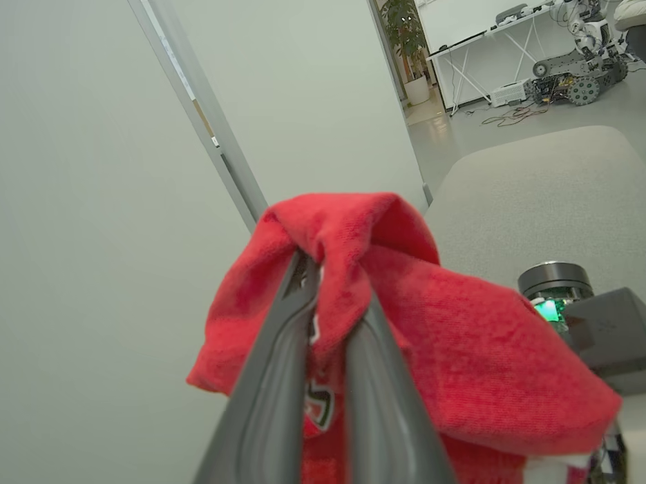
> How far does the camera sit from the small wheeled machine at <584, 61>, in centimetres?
239.2 centimetres
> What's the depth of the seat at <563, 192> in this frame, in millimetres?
766 millimetres
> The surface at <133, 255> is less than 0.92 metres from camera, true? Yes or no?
yes
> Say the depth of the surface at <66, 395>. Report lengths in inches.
18.0 inches
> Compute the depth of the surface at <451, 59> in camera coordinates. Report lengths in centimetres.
354.4 centimetres
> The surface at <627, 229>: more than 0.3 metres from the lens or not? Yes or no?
yes
